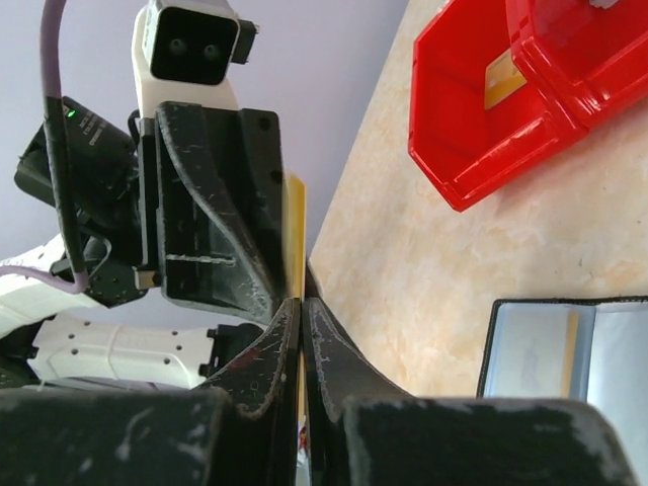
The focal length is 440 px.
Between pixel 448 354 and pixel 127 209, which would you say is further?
pixel 448 354

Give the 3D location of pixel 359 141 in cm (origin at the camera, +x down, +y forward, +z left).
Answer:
(-17.0, 73.5, -6.0)

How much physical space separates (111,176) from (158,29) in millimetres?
104

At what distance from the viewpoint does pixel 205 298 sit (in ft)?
0.686

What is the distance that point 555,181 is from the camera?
0.320 m

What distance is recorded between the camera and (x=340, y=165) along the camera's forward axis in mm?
827

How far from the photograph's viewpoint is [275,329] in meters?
0.110

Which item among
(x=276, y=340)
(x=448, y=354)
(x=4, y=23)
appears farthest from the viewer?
(x=4, y=23)

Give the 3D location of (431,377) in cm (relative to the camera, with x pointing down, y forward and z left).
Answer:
(11.5, 37.7, -9.3)

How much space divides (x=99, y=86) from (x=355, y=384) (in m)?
0.770

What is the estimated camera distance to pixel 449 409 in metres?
0.033

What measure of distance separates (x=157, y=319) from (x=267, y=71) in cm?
48.6

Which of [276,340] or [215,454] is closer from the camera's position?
[215,454]

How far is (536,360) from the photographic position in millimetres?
273

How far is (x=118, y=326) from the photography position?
1.630ft

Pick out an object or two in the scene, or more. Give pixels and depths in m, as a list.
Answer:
- red bin (463,152): 0.383 m

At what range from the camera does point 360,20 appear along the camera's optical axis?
77.8 cm

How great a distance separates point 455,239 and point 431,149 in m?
0.090
